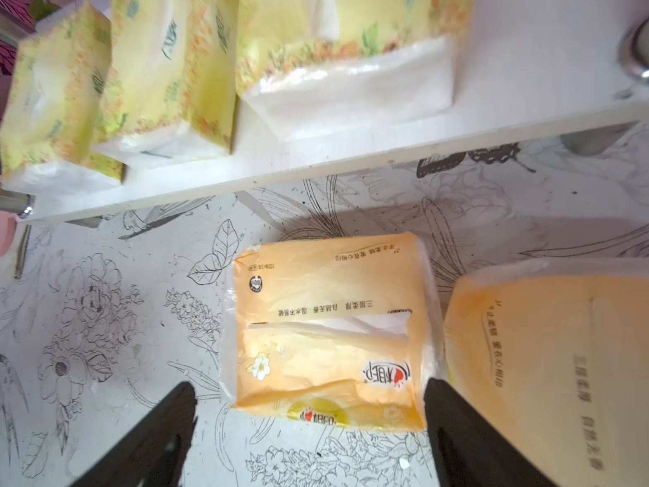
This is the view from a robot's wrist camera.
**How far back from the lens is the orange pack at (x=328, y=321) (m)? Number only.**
0.173

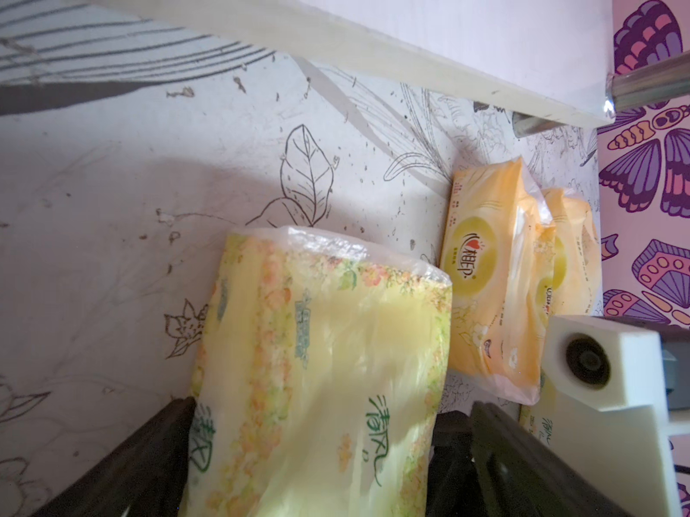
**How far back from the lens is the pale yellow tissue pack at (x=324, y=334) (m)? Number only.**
0.088

